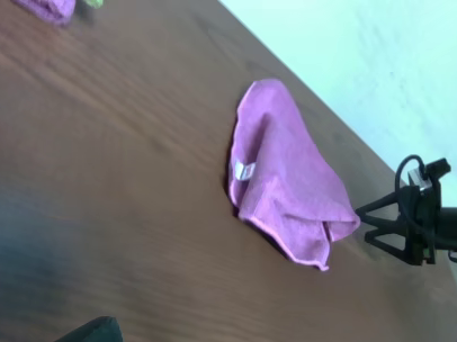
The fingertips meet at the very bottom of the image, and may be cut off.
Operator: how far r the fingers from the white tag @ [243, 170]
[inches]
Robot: 12.1
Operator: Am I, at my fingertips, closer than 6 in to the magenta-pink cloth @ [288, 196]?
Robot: nope
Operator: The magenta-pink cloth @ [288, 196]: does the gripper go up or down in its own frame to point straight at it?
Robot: down
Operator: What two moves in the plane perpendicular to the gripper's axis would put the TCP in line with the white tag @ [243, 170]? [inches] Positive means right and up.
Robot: -1.7, -2.7
